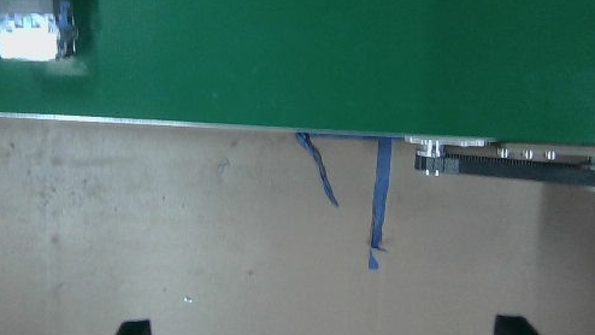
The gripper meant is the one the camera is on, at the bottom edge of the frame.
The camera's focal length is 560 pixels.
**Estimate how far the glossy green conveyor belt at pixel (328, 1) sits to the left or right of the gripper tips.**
1.7 cm right

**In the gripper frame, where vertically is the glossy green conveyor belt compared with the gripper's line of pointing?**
11.3 cm up

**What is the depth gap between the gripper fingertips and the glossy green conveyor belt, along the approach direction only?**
Roughly 18.6 cm

